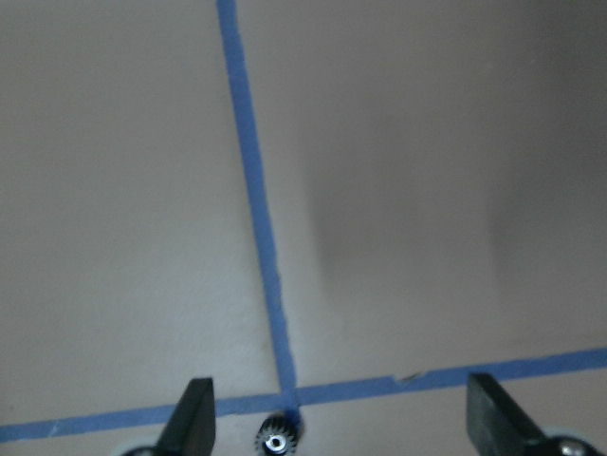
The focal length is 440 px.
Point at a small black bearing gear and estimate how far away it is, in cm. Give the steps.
Location: (277, 436)
Opposite edges: (257, 435), (296, 435)
Apparent size = 296 - 257 = 39 px
Real size: about 2.1 cm
Depth = focal length * real size / apparent size = 440 * 2.1 / 39 = 23.7 cm
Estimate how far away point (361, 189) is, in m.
0.217
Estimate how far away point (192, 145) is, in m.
0.225
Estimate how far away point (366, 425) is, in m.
0.229
